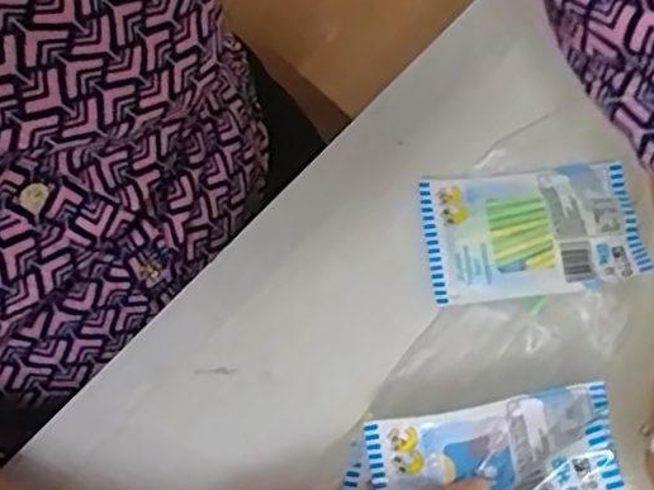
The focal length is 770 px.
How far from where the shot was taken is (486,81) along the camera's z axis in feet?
1.308

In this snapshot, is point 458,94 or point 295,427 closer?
point 295,427

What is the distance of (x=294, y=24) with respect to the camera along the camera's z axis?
570mm

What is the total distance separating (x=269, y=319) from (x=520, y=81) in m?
0.177

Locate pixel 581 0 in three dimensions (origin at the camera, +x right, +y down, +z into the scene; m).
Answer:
(0.093, -0.089, 0.281)

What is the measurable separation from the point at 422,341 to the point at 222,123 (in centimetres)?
17.1

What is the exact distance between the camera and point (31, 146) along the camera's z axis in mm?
288

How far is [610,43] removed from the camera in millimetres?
280

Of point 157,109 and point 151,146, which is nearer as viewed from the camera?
point 157,109

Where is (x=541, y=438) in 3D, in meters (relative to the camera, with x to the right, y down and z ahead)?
(0.091, 0.082, 0.325)

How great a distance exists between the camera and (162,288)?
0.412 m

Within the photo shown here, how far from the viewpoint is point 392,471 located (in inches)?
12.90

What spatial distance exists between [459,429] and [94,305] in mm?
193

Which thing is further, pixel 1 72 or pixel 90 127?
pixel 90 127

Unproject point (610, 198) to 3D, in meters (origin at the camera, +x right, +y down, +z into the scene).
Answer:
(0.141, -0.023, 0.384)

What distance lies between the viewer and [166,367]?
36.5 cm

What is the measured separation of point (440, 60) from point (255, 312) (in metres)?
0.161

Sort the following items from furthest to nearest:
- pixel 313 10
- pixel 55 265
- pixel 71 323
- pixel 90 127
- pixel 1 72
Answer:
pixel 313 10
pixel 71 323
pixel 55 265
pixel 90 127
pixel 1 72

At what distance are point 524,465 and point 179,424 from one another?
156mm

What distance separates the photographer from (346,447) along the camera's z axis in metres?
0.350

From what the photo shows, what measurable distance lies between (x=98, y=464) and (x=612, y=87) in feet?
0.900

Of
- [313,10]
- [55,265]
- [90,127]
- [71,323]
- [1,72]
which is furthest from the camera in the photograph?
[313,10]

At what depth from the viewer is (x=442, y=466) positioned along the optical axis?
325 mm
